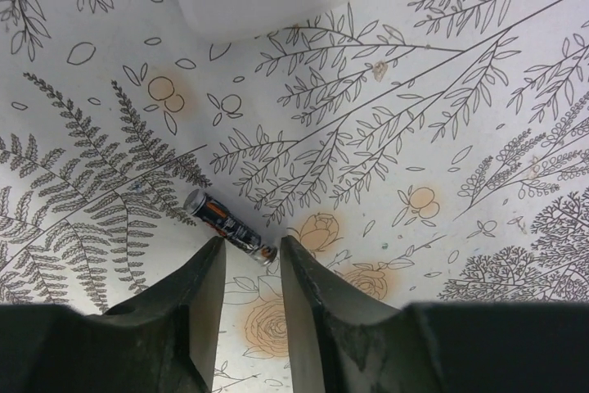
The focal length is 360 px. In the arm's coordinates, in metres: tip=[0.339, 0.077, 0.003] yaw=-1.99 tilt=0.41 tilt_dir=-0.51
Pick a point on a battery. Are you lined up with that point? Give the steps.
Battery: at (201, 205)
Where the gripper would land: (252, 244)
Gap right in the image ≈ -0.020 m
Gap up in the image ≈ 0.020 m
Image right, in the arm's axes = (cos(yaw), sin(yaw)) = (cos(-1.99), sin(-1.99)) = (-0.407, -0.913)
Image up, in the arm's axes = (-sin(yaw), cos(yaw)) = (0.913, -0.407)
Move = gap right × image right + gap up × image up = -0.020 × (-0.407, -0.913) + 0.020 × (0.913, -0.407) = (0.026, 0.010) m
Target = tip + move = (0.339, 0.077) + (0.026, 0.010) = (0.365, 0.087) m
Distance to move = √(0.026² + 0.010²) = 0.028 m
Lined up (within 0.02 m)? 0.028 ≥ 0.02, so no
